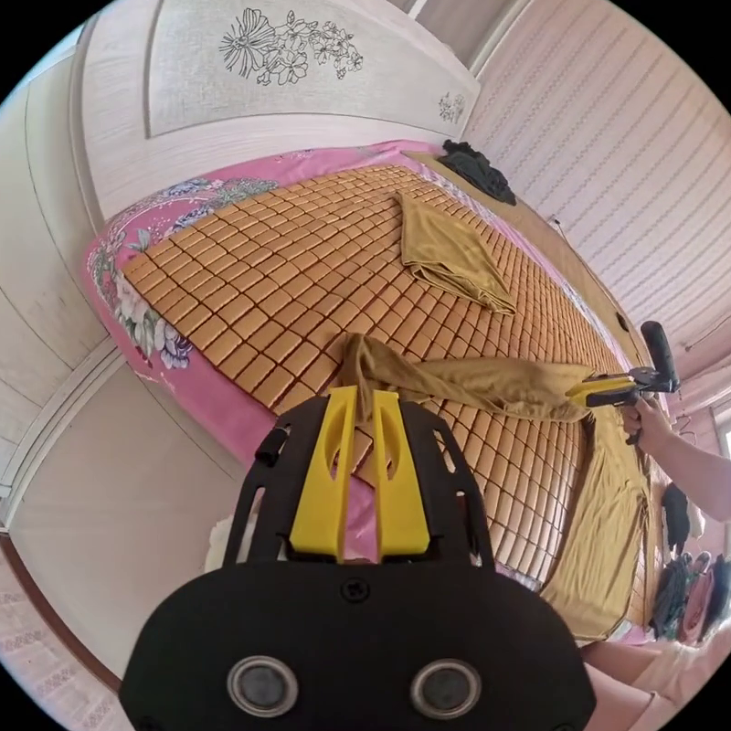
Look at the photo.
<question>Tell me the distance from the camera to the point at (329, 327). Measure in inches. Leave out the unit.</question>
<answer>11.1</answer>
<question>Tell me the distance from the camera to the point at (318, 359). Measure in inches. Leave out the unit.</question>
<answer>10.1</answer>
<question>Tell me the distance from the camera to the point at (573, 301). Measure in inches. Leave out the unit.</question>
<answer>28.2</answer>
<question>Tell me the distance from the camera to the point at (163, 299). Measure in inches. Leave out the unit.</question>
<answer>9.2</answer>
